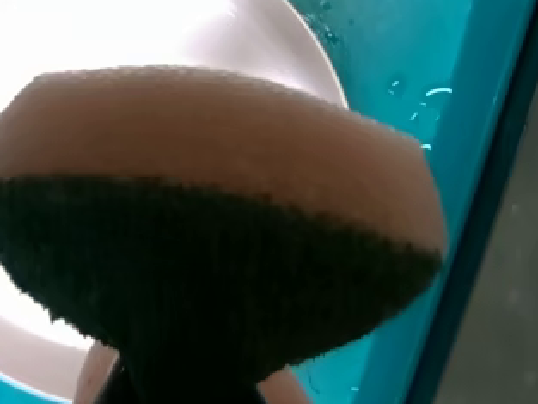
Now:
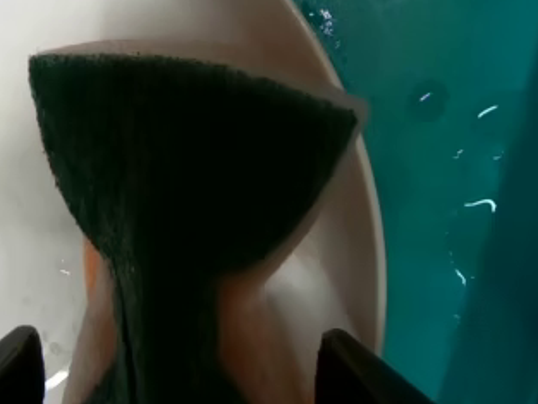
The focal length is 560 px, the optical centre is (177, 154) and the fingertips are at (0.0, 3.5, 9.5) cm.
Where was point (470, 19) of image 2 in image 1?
[421, 40]
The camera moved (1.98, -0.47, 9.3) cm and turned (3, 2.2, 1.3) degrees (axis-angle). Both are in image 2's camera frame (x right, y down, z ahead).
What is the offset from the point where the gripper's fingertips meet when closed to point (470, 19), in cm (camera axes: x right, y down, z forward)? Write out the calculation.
In image 1: (421, 40)
Lens distortion: small
Without the rotation = (421, 40) rotated by (-3, -2.2, -1.3) degrees = (391, 67)
Shift in x = 391 - 470 = -79 px
Pixels from centre = 391 - 177 = 214 px
Depth = (focal length · move right - pixels from centre · move ahead) / shift = (560 · 1.98 - 214 · 9.3) / (-79) = (1108.8 - 1990.2) / (-79) = -881.4 / (-79) = 11.2 cm
Right of the camera = (x - centre x) · depth / focal length = (470 - 177) · 11.2 / 560 = 5.9 cm
Down from the camera = (y - centre y) · depth / focal length = (19 - 154) · 11.2 / 560 = -2.7 cm
From the fingertips = (right, down, depth) - fingertips = (5.9, -2.7, 11.2) - (0.0, 3.5, 9.5) = (5.9, -6.2, 1.7) cm
Between the fingers? no
